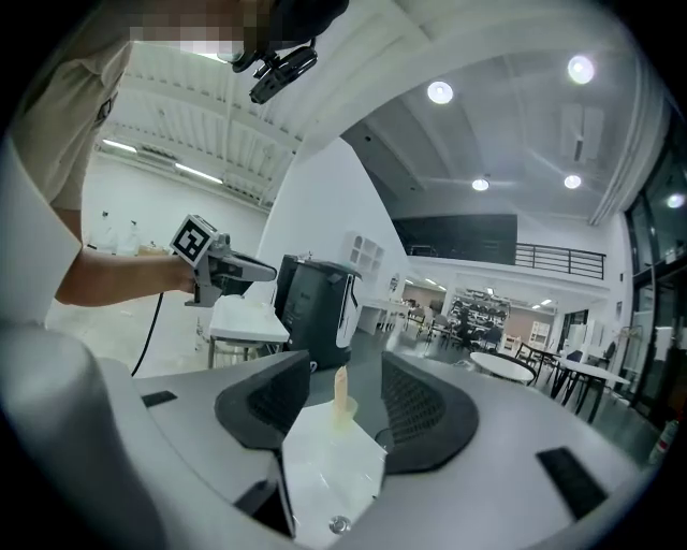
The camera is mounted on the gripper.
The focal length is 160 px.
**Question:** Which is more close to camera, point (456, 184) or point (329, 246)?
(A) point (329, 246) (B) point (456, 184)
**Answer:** A

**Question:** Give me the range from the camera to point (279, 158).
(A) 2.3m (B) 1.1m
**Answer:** A

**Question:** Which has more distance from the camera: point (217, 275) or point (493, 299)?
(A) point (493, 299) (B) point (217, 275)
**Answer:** A

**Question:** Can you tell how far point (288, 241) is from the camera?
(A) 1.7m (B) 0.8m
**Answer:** A

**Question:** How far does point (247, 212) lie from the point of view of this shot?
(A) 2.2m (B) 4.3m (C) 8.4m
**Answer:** B

